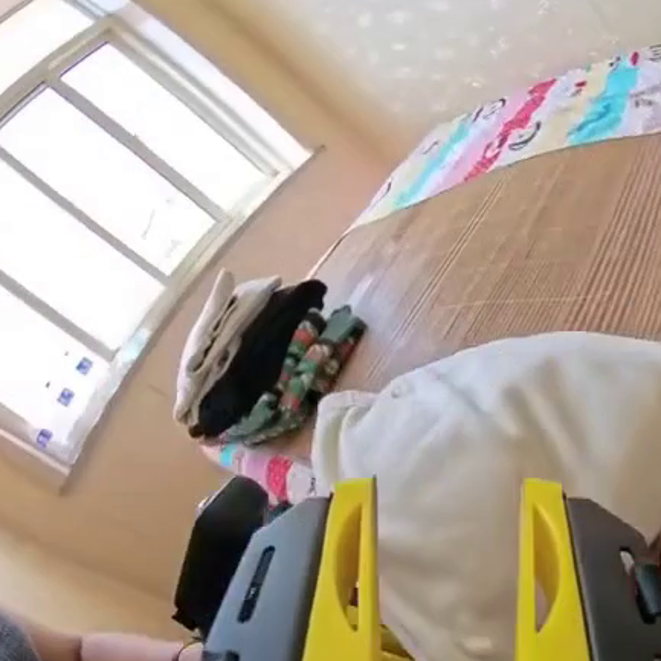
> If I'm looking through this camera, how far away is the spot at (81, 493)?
~151.7 centimetres
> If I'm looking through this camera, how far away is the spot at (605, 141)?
~71.1 centimetres
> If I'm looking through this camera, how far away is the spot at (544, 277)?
~53.1 centimetres
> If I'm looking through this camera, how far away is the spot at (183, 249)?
~195.5 centimetres
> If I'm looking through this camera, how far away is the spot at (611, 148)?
~67.5 centimetres
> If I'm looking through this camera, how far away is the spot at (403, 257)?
~96.0 centimetres
